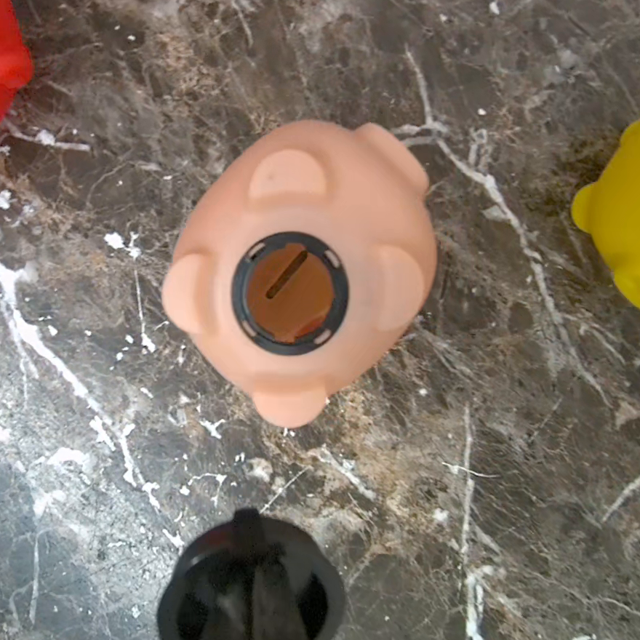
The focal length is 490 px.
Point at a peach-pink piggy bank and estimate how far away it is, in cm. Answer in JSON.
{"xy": [295, 286], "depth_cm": 18.8}
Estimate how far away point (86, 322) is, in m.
0.27
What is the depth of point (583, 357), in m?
0.29
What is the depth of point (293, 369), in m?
0.18
